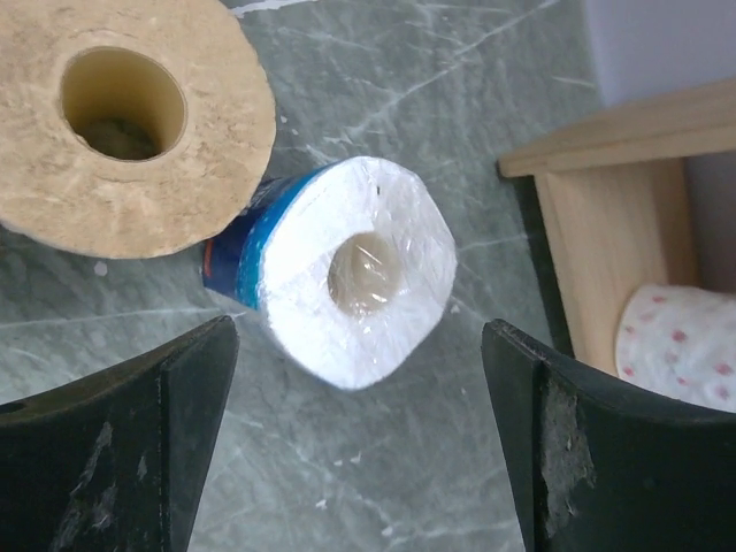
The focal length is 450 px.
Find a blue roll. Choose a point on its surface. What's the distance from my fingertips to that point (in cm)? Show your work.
Where the fingertips would meet: pixel (367, 323), depth ≈ 14.9 cm
Blue roll: pixel (351, 270), depth ≈ 21.2 cm
Forward = object depth - fingertip depth = 21.2 - 14.9 = 6.3 cm
Right of the fingertips ≈ -0.9 cm
Down from the fingertips ≈ -1.8 cm
Distance = sqrt(forward^2 + right^2 + down^2) = sqrt(6.3^2 + (-0.9)^2 + (-1.8)^2) = 6.6 cm
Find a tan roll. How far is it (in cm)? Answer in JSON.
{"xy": [128, 127], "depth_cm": 24.8}
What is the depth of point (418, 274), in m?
0.225
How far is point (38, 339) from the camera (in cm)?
24.1
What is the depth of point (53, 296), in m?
0.242
